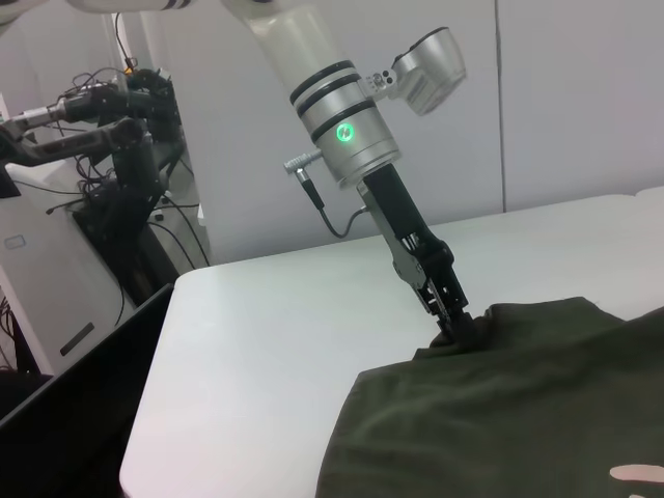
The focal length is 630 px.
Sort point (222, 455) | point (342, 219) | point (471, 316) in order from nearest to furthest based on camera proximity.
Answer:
point (222, 455)
point (471, 316)
point (342, 219)

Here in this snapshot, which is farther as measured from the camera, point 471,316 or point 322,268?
point 322,268

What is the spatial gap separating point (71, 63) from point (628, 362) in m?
3.74

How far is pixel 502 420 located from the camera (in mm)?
425

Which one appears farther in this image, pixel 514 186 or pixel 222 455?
pixel 514 186

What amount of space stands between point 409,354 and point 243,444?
15.9 centimetres

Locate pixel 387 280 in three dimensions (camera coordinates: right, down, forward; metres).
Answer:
(0.053, 0.031, 0.676)

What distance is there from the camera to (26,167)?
166.9cm

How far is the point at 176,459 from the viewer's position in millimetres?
449

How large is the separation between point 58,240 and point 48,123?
33.4 centimetres

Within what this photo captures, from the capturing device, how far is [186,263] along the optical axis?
2024mm

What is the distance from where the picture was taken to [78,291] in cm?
177.6

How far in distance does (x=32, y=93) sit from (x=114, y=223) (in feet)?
7.48

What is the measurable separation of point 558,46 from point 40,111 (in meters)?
1.23

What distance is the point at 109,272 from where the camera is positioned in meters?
1.85

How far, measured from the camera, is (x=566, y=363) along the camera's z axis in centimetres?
47.2

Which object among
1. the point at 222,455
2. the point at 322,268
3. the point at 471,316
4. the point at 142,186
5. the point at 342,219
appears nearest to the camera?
the point at 222,455

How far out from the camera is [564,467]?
0.38m

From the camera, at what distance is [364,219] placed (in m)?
0.84

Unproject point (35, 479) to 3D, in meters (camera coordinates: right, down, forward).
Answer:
(-0.271, 0.204, 0.568)

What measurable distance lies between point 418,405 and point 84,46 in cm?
365.9

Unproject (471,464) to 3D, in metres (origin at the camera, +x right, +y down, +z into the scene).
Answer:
(0.082, 0.131, 0.391)
